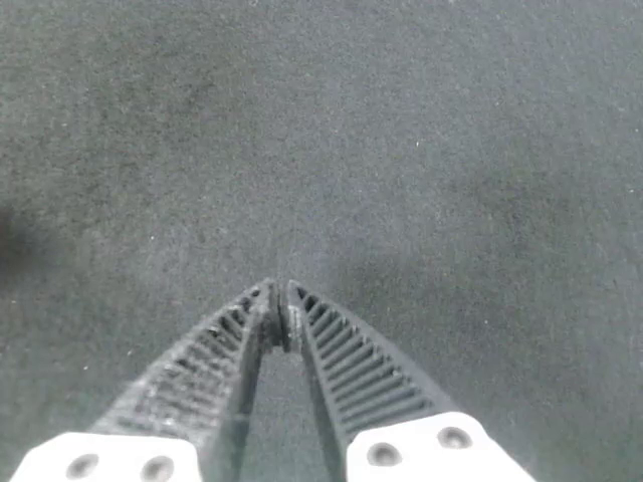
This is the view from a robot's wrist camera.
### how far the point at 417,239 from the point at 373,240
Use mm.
19 millimeters

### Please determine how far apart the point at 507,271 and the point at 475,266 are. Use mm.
14 millimeters

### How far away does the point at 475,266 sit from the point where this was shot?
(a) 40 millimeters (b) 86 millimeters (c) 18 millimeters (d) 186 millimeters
d

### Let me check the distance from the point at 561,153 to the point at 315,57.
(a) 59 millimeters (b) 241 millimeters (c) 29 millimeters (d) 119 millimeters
d

